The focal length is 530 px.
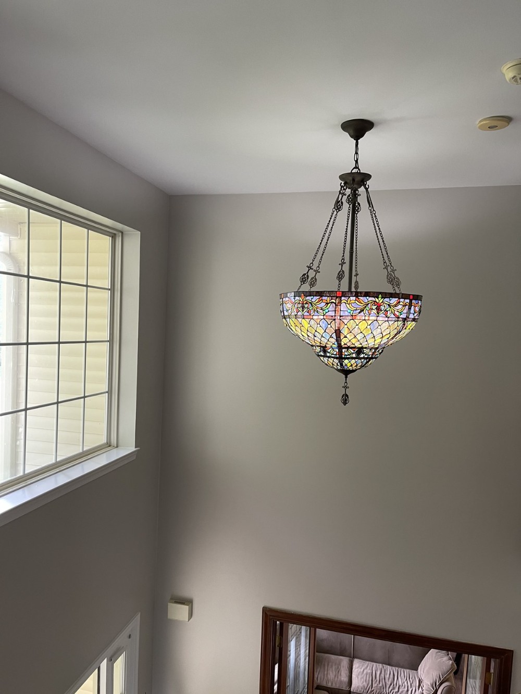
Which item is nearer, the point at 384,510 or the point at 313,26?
the point at 313,26

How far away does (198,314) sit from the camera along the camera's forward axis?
339cm

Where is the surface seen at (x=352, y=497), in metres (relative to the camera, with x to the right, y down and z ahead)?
(0.55, 0.90, 3.19)

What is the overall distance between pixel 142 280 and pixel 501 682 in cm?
307

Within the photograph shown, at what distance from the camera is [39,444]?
2514 mm

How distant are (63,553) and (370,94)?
2.33m

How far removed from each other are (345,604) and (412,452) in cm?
102

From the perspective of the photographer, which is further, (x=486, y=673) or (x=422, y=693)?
(x=422, y=693)

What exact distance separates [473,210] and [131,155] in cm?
188

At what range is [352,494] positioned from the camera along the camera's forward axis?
3.19m

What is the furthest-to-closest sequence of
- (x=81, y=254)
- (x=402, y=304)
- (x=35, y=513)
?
(x=81, y=254) > (x=35, y=513) > (x=402, y=304)

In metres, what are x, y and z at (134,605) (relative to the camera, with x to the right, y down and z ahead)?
(-0.76, 1.56, 3.22)

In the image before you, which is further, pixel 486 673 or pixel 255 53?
pixel 486 673

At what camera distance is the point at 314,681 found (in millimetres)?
4219

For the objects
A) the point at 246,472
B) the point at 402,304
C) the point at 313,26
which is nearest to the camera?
the point at 313,26

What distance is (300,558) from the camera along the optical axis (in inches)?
129

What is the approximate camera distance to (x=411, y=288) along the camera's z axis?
308 cm

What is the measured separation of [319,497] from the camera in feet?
10.6

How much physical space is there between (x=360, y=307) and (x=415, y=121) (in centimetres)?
90

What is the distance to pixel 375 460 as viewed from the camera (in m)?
3.16

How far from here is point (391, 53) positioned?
1.57 metres

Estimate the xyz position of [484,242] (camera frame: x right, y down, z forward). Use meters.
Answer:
(1.26, -0.59, 2.98)

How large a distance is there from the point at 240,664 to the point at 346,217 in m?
2.86
